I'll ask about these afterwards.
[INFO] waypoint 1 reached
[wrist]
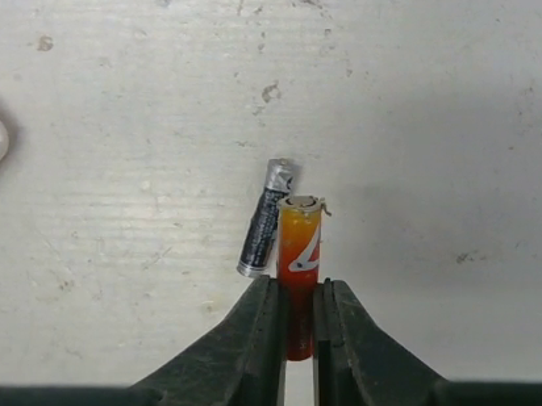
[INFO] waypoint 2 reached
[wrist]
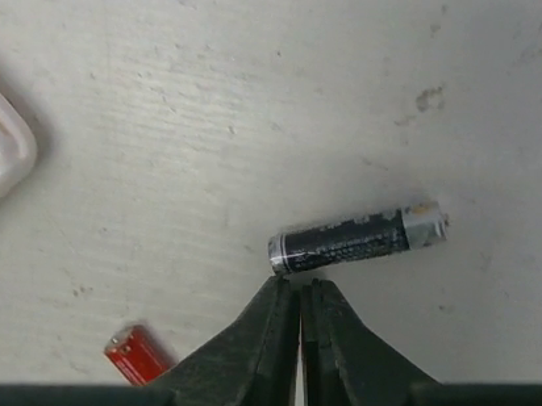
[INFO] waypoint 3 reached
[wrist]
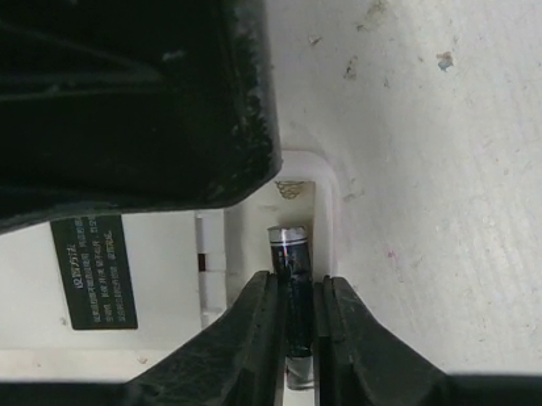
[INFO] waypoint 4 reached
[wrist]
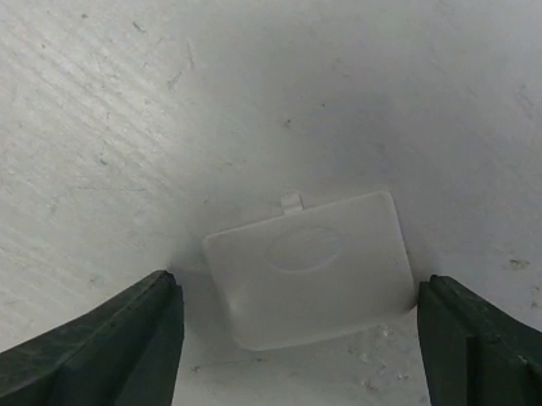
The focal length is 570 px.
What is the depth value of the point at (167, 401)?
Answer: Approx. 13.8 cm
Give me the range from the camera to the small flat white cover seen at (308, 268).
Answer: Approx. 14.8 cm
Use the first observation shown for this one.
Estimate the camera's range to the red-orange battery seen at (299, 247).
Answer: Approx. 13.5 cm
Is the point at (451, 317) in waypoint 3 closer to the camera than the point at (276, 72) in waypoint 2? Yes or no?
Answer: No
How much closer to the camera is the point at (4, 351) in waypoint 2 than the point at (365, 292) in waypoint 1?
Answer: 3.4 cm
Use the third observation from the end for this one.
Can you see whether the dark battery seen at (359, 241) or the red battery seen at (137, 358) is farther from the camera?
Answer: The red battery
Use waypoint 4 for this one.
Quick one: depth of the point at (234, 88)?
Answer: Approx. 13.5 cm
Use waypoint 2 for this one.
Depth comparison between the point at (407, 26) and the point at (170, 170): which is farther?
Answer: The point at (170, 170)
